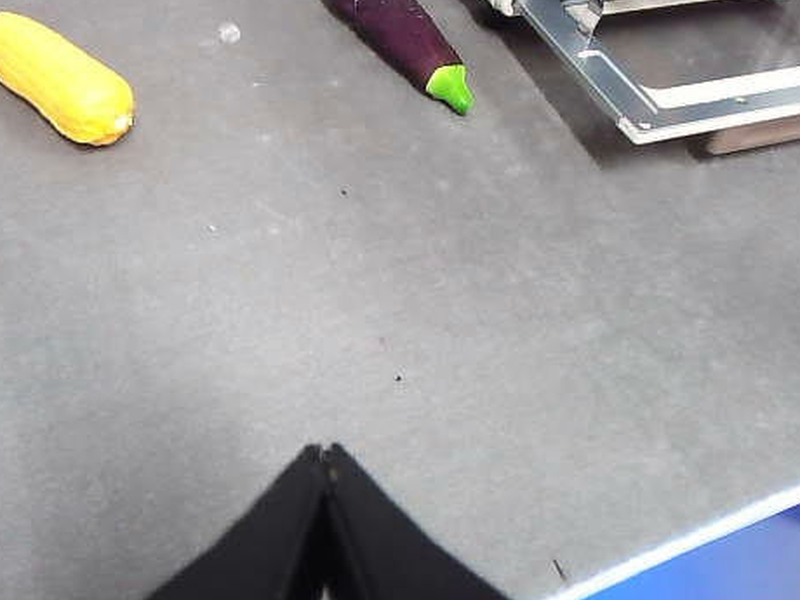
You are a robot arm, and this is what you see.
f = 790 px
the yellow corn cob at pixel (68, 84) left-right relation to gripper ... Left.
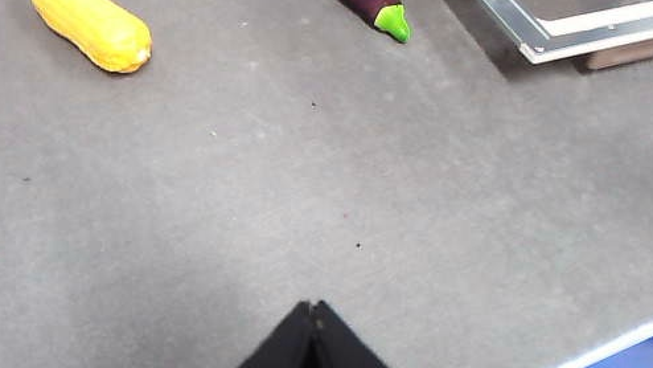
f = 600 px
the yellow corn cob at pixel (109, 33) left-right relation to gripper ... Left.
